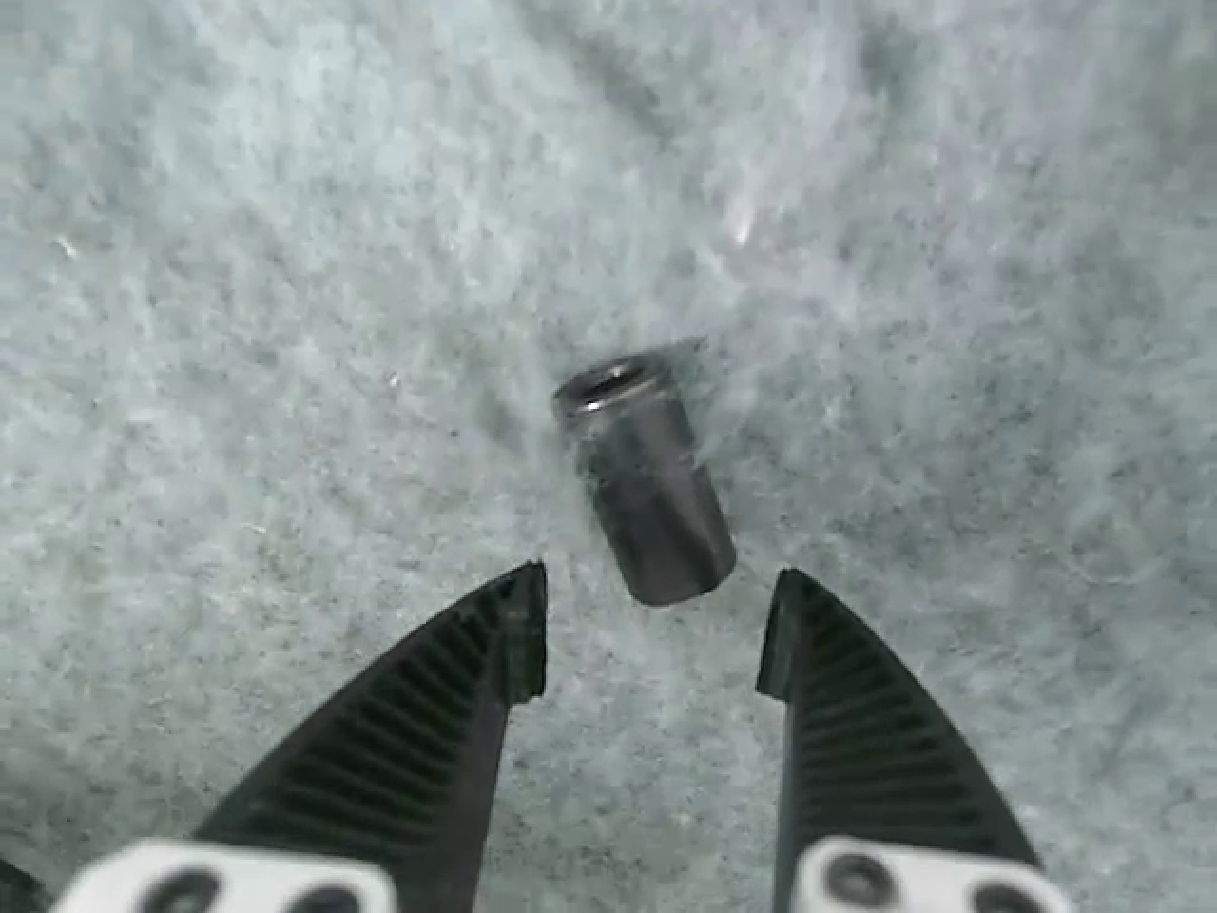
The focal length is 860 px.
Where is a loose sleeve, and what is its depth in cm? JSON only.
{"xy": [643, 482], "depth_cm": 12.2}
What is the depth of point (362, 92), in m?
0.117
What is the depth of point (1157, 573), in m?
0.146
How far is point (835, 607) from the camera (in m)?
0.117
